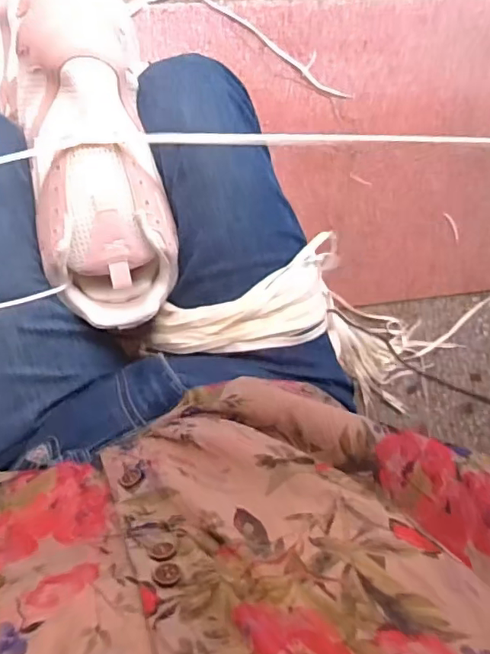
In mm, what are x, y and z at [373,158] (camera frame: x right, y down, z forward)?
(217, -286, 911)

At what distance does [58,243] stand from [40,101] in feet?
0.40

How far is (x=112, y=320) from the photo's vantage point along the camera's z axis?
463 mm

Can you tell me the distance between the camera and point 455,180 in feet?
3.09

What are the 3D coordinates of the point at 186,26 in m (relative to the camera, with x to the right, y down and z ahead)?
(-0.090, -0.460, 0.808)

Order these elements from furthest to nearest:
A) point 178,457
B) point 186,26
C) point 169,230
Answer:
point 186,26 > point 169,230 > point 178,457

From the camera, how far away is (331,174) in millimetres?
906

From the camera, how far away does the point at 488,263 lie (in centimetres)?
100.6

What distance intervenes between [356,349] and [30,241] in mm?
665

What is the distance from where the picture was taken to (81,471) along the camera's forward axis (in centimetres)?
32.3

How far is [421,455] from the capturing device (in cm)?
31.3

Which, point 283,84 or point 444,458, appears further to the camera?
point 283,84

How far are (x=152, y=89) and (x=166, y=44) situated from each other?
428mm

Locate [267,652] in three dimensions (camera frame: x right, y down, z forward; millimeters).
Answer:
(8, 112, 191)

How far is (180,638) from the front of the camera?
0.20 m

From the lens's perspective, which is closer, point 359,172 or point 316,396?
point 316,396

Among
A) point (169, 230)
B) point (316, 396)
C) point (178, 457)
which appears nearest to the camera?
point (178, 457)

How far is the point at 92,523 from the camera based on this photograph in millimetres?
277

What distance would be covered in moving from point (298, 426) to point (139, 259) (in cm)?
20.2

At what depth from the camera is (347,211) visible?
3.042ft

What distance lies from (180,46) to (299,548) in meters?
0.80

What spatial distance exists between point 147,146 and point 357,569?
366 mm

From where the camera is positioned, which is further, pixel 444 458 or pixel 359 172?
pixel 359 172
